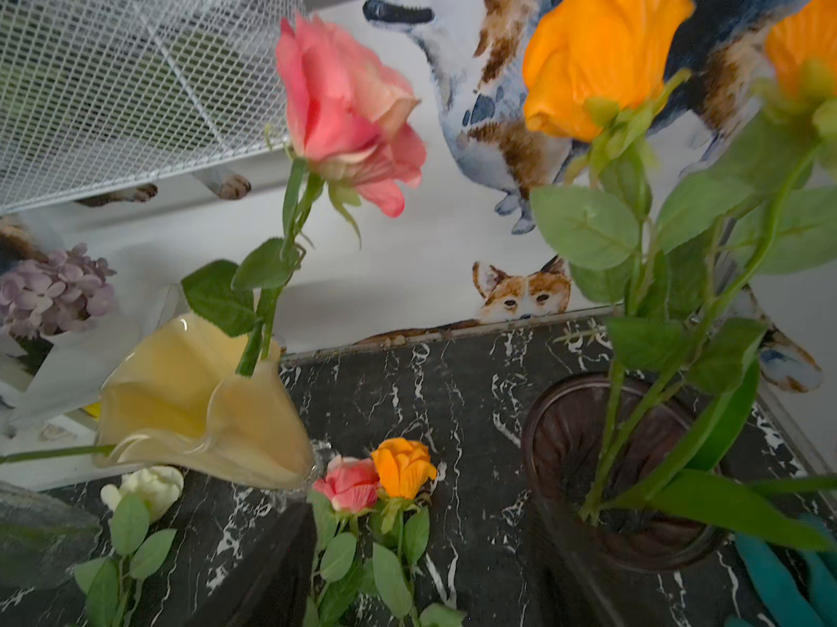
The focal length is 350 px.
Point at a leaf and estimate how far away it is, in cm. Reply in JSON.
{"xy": [219, 303], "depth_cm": 18.5}
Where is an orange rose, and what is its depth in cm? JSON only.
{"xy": [400, 458], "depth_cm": 37.9}
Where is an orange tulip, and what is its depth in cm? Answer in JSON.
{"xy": [599, 44], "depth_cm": 14.8}
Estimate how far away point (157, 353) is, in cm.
30.7
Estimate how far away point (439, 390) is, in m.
0.480
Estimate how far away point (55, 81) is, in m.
0.230
